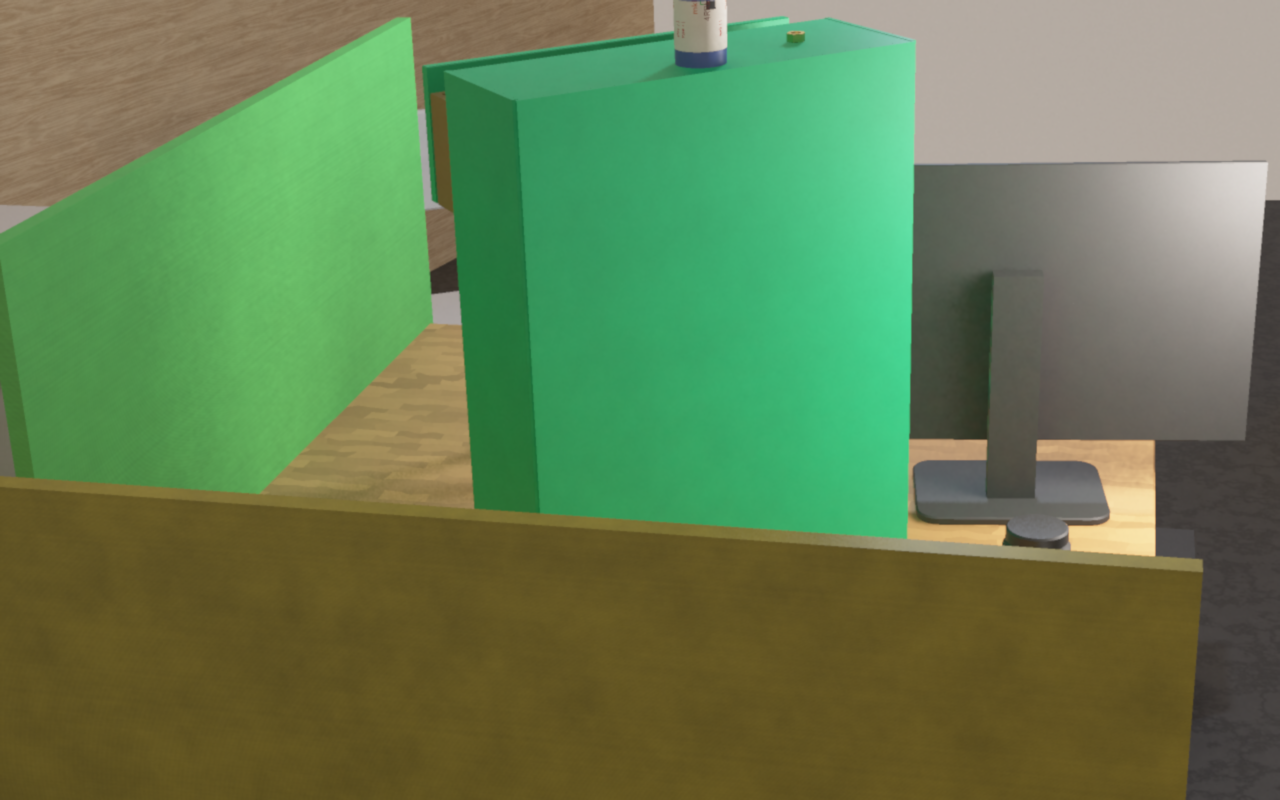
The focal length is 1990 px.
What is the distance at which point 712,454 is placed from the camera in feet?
6.420

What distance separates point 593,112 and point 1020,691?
660 millimetres

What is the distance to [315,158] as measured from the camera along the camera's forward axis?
2.538m

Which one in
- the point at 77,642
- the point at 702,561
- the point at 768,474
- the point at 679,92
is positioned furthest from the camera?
the point at 768,474

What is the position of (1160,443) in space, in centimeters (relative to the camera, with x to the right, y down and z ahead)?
(116.2, 9.7, 444.8)

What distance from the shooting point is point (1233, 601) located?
12.244 feet

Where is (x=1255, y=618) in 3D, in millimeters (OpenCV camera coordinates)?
(1133, 402, 3666)

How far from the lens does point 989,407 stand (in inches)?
89.73

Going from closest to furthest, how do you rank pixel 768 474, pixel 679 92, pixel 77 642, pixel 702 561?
pixel 702 561, pixel 77 642, pixel 679 92, pixel 768 474

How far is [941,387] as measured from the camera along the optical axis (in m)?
2.299

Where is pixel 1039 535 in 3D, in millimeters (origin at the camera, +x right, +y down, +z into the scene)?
(396, 134, 1977)

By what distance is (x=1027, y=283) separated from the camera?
221.7cm

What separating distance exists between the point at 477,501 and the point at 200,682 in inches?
18.56

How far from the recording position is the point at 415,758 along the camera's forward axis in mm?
1579

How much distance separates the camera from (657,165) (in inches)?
71.89

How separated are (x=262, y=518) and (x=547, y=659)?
0.802 ft

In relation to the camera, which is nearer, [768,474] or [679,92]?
[679,92]

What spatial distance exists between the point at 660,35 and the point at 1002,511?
0.682 m

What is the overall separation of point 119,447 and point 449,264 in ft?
12.595

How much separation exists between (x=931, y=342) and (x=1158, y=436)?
28.6cm

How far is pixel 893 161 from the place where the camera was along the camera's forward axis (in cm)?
195.3

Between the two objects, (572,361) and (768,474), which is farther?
(768,474)

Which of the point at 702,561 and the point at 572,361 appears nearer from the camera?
the point at 702,561
